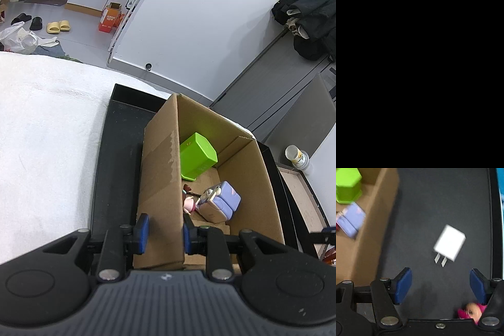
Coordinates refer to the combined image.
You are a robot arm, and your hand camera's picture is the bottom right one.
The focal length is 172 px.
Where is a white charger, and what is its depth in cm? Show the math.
Position in the image: (451, 246)
Endpoints: (436, 241), (458, 252)
Size in pixels = sqrt((458 - 436)**2 + (252 - 241)**2) = 25 px
Actual size ~ 4.1 cm
Depth = focal length * actual size / size in pixels = 172 * 4.1 / 25 = 28.2 cm
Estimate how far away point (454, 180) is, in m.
0.34
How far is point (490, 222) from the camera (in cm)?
32.6
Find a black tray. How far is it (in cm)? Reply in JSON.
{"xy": [436, 189], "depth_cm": 33.1}
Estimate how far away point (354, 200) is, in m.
0.28
